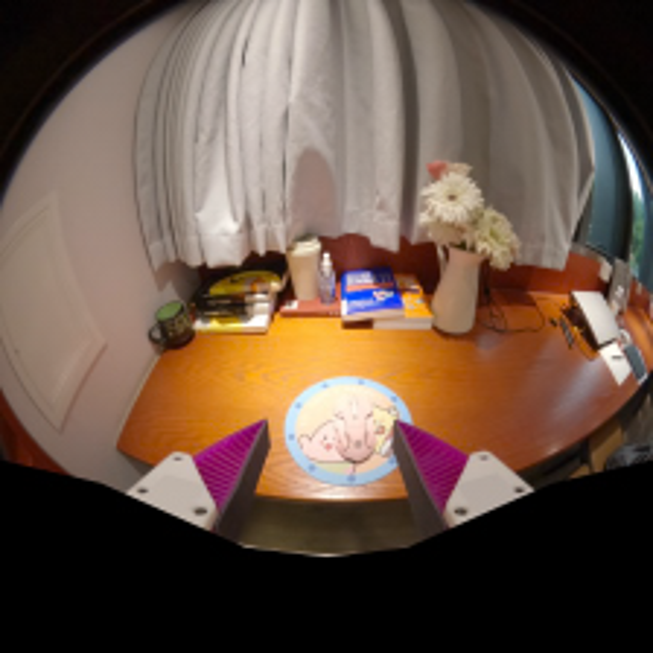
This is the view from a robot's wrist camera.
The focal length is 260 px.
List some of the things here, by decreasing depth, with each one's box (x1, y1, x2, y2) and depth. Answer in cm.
1. orange book: [280, 283, 341, 318], 65.8 cm
2. black cable: [478, 268, 545, 335], 65.2 cm
3. blue book: [341, 268, 405, 321], 63.6 cm
4. clear plastic bottle: [318, 251, 335, 303], 60.5 cm
5. beige cup: [286, 236, 321, 300], 58.2 cm
6. orange book: [373, 274, 431, 329], 58.1 cm
7. dark green mug: [149, 300, 195, 350], 54.7 cm
8. white flower vase: [431, 248, 484, 335], 54.0 cm
9. white flower: [426, 222, 464, 245], 43.5 cm
10. round blue placemat: [286, 376, 411, 487], 41.7 cm
11. pink flower: [426, 160, 449, 181], 39.0 cm
12. white flower: [475, 207, 519, 271], 38.7 cm
13. white flower: [423, 172, 484, 227], 37.8 cm

